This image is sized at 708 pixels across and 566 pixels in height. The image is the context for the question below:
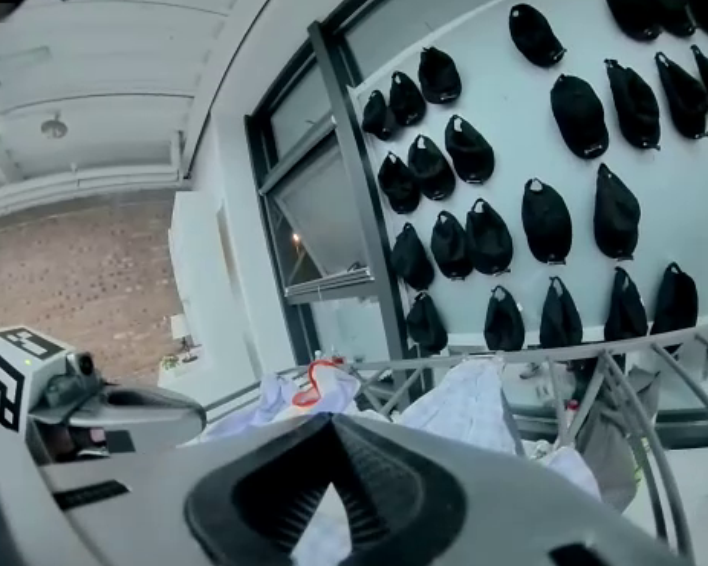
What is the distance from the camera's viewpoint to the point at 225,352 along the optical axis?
131.3 centimetres

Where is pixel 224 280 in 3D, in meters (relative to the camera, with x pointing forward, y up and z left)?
(1.376, 0.024, 0.850)

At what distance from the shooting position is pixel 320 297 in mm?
1356

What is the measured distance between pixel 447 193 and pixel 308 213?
100.9 centimetres

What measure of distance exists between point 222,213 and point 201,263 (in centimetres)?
42.9

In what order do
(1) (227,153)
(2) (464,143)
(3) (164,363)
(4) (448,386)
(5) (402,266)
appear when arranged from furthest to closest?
(1) (227,153) > (3) (164,363) > (5) (402,266) > (2) (464,143) > (4) (448,386)

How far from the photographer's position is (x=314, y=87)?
128.4 cm

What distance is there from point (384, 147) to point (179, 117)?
79.92 inches

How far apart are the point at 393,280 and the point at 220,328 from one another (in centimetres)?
111.3

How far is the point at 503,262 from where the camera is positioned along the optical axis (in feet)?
2.36

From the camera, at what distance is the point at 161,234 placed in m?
1.93

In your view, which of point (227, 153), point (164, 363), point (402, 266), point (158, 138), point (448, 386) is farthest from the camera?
point (158, 138)

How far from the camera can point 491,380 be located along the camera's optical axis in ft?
1.03

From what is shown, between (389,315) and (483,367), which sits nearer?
(483,367)

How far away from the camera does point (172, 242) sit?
69.82 inches

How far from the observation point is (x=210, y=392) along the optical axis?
3.911 ft

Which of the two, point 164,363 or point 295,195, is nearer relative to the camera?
point 164,363

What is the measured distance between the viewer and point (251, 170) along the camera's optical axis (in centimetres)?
159.0

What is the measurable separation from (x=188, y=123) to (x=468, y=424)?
8.969ft

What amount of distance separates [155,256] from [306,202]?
173.3cm

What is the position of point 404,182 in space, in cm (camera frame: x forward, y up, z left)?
(90.7, 40.8, -20.9)

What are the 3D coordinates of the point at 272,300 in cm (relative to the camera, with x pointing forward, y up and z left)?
(159.6, -12.4, 58.5)
